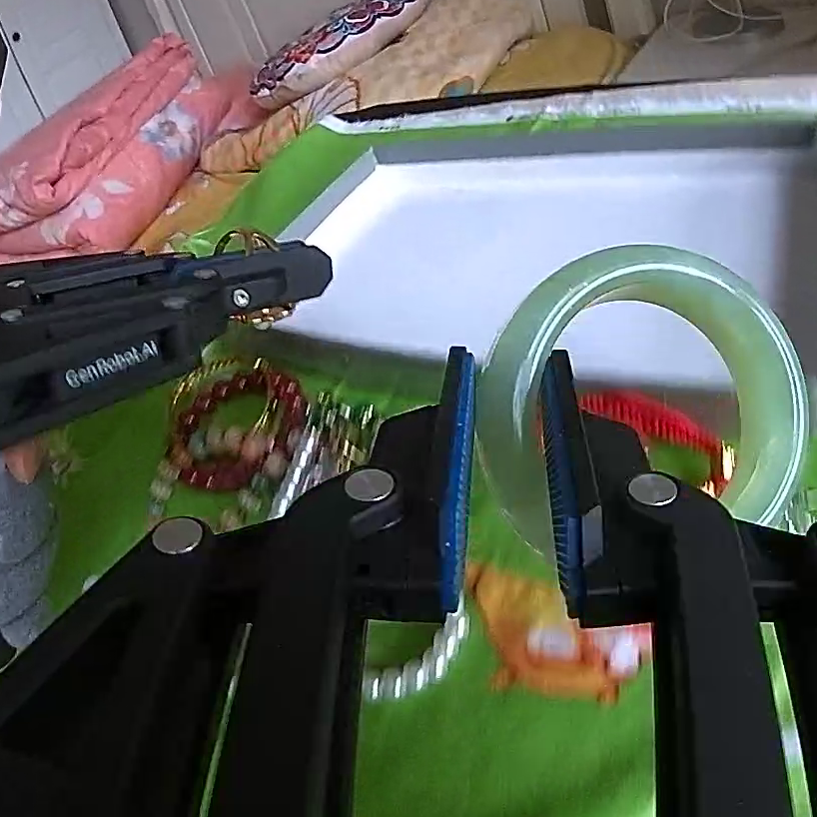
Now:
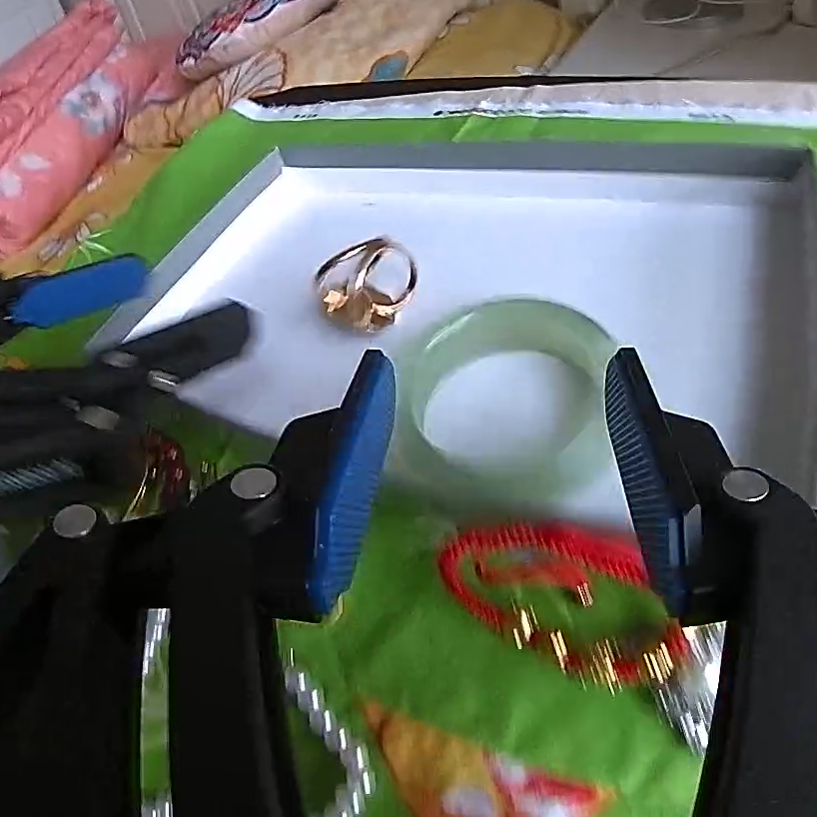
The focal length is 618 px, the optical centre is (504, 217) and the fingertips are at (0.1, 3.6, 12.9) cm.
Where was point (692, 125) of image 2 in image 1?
[728, 114]
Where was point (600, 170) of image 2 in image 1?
[651, 151]
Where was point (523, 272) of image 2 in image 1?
[590, 233]
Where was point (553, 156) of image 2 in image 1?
[611, 141]
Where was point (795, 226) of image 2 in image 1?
[814, 185]
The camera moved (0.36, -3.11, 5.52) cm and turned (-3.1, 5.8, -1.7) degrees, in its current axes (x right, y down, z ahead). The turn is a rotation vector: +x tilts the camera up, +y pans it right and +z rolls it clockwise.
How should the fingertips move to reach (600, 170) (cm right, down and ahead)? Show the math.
Same point in image 1: (651, 151)
Lens distortion: small
Without the rotation = (651, 151) rotated by (3.1, -5.8, 1.7) degrees = (589, 122)
Disparity in y = 122 - 170 = -48 px
Pixels from centre = 122 - 217 = -95 px
Depth = (focal length * move down - pixels from centre * move ahead) / disparity = (618 * (-3.11) - (-95) * 5.52) / (-48) = (-1921.98 - (-524.4)) / (-48) = -1397.58 / (-48) = 29.1 cm
Right of the camera = (x - centre x) * depth / focal length = (600 - 504) * 29.1 / 618 = 4.5 cm
Down from the camera = (y - centre y) * depth / focal length = (170 - 217) * 29.1 / 618 = -2.2 cm
Offset = (right, down, depth) - fingertips = (4.5, -2.2, 29.1) - (0.1, 3.6, 12.9) = (4.4, -5.8, 16.2) cm
Between the fingers? no
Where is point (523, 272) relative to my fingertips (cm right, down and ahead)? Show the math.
Same point in image 1: (590, 233)
Lens distortion: small
Without the rotation = (590, 233) rotated by (3.1, -5.8, 1.7) degrees = (527, 201)
Disparity in y = 201 - 272 = -71 px
Pixels from centre = 201 - 217 = -16 px
Depth = (focal length * move down - pixels from centre * move ahead) / disparity = (618 * (-3.11) - (-16) * 5.52) / (-71) = (-1921.98 - (-88.32)) / (-71) = -1833.66 / (-71) = 25.8 cm
Right of the camera = (x - centre x) * depth / focal length = (523 - 504) * 25.8 / 618 = 0.8 cm
Down from the camera = (y - centre y) * depth / focal length = (272 - 217) * 25.8 / 618 = 2.3 cm
Offset = (right, down, depth) - fingertips = (0.8, 2.3, 25.8) - (0.1, 3.6, 12.9) = (0.7, -1.3, 12.9) cm
Between the fingers? no
